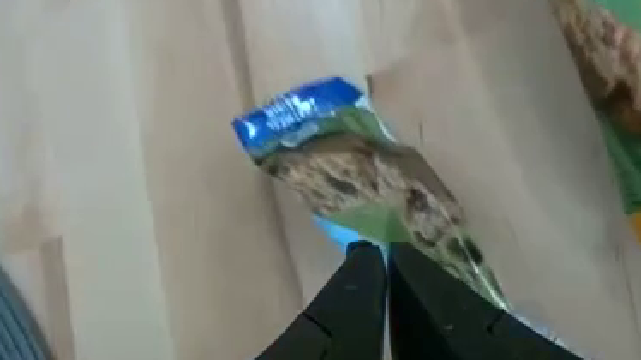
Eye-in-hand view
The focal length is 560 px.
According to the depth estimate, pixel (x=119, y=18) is 21.7 cm from the camera.
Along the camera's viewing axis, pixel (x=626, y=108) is 11.5 cm out.
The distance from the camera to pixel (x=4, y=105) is 23.9 cm.
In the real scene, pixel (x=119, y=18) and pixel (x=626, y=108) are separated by 18.1 cm, point to point.
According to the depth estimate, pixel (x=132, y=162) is 20.2 cm from the camera.
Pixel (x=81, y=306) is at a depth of 20.2 cm.
